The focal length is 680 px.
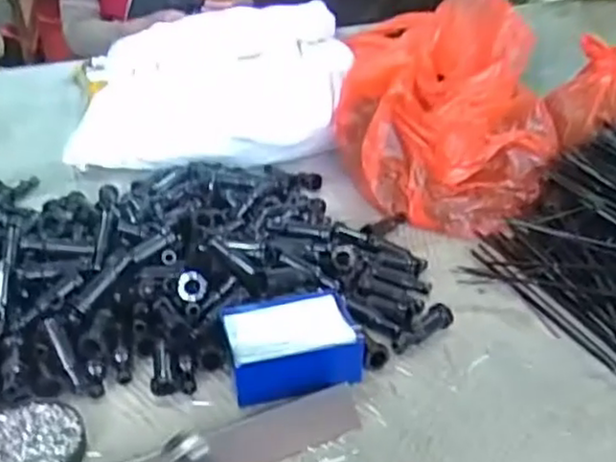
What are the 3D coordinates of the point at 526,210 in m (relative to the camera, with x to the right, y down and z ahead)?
(0.263, -0.025, 0.823)

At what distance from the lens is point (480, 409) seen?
21.76 inches

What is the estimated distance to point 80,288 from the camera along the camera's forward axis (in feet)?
1.989

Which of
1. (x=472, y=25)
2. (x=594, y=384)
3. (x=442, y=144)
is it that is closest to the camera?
(x=594, y=384)

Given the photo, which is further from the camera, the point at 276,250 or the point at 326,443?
the point at 276,250

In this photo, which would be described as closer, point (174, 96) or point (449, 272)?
point (449, 272)

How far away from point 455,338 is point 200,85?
1.653 feet

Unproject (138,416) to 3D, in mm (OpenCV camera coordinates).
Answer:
(-138, 151, 545)

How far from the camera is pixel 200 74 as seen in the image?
0.920m

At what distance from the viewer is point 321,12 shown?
0.959 m

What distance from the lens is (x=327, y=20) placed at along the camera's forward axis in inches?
37.90

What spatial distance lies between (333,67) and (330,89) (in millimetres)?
34

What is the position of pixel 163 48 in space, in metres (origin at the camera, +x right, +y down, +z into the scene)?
(-0.196, -0.247, 0.918)

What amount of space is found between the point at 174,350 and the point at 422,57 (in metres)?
0.517

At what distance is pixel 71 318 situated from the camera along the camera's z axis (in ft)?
1.928

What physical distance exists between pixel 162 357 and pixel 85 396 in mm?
70

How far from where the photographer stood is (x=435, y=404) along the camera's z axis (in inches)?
21.94

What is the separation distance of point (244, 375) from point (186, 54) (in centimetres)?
53.0

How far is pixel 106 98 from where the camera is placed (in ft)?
3.055

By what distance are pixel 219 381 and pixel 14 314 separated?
0.190 meters

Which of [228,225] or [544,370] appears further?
[228,225]

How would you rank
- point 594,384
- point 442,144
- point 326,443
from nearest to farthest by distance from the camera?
point 326,443, point 594,384, point 442,144

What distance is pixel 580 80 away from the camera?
965 millimetres
